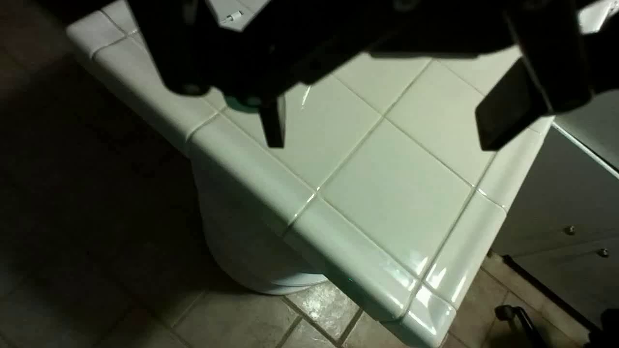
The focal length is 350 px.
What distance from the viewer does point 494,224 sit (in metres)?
0.34

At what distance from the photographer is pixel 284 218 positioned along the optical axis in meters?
0.29

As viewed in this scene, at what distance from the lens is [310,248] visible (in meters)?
0.30

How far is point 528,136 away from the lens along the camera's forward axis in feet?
1.28

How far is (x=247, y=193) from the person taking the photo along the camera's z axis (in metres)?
0.30

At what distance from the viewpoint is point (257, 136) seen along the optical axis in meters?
0.31

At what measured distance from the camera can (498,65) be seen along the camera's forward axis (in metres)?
0.41

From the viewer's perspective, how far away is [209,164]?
0.31 metres

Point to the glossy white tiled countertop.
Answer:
[396, 193]
